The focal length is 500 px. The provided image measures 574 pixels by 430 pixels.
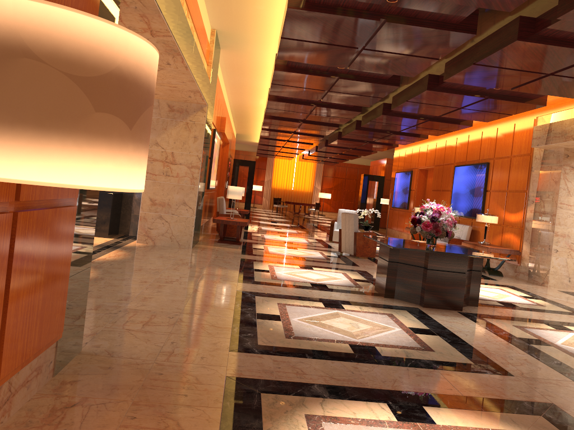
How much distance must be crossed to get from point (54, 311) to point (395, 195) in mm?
18125

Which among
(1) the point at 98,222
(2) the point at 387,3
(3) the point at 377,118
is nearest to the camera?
(2) the point at 387,3

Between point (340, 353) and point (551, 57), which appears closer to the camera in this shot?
point (340, 353)

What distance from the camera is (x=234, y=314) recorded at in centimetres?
494

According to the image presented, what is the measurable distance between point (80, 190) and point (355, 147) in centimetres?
1659

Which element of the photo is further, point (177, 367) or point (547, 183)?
point (547, 183)

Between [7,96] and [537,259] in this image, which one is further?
[537,259]

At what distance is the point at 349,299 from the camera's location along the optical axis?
248 inches

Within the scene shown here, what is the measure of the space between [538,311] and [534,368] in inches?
121

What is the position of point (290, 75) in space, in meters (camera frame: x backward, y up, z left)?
(-8.60, 2.07, -0.06)

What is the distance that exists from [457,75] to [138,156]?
748 centimetres

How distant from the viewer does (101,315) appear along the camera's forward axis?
438 cm

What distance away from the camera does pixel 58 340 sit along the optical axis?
2.93m

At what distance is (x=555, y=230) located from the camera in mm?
9621

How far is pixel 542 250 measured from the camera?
992 cm

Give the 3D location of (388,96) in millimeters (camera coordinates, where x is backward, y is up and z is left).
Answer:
(-13410, 2679, -2732)

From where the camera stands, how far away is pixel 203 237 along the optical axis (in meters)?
11.7

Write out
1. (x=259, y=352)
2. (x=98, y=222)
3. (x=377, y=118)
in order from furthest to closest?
(x=377, y=118)
(x=98, y=222)
(x=259, y=352)

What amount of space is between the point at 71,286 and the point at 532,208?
9819mm

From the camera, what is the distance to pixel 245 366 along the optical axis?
3.53 m

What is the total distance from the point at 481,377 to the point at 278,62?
6.00 metres

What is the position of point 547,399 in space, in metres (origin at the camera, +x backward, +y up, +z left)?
(-3.55, -1.46, -1.86)

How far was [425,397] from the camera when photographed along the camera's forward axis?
3.34m
